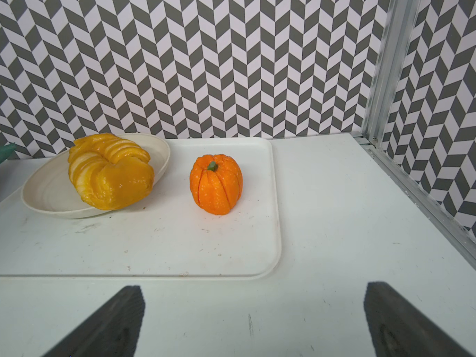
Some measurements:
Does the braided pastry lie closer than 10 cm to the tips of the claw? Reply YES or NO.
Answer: NO
